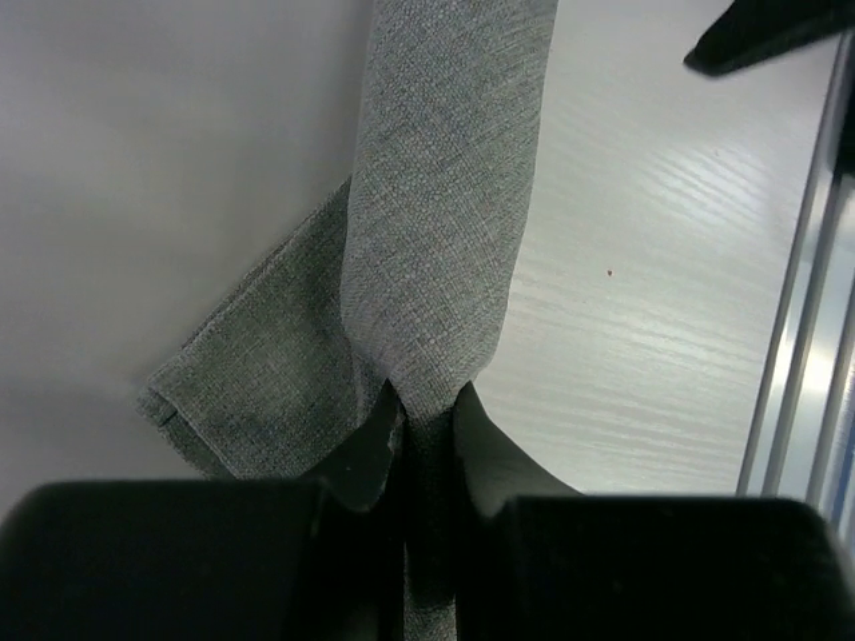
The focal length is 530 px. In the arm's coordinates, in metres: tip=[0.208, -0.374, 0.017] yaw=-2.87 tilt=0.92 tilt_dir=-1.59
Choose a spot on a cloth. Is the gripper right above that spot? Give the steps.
Cloth: at (388, 287)
Going straight down, the gripper lands at: (415, 383)
Error right in the picture ~ -0.018 m
Error up in the picture ~ 0.027 m
Picture right, in the arm's axes = (cos(yaw), sin(yaw)) = (cos(-2.87), sin(-2.87)) = (-0.963, -0.268)
Picture up, in the arm's axes = (-sin(yaw), cos(yaw)) = (0.268, -0.963)
Move = error right * picture right + error up * picture up = -0.018 * (-0.963, -0.268) + 0.027 * (0.268, -0.963) = (0.025, -0.021) m
Goal = tip + move = (0.208, -0.374) + (0.025, -0.021) = (0.233, -0.395) m
Length of the move = sqrt(0.025**2 + (-0.021)**2) = 0.033 m
Lined up (within 0.02 m)? 0.033 >= 0.02, so no
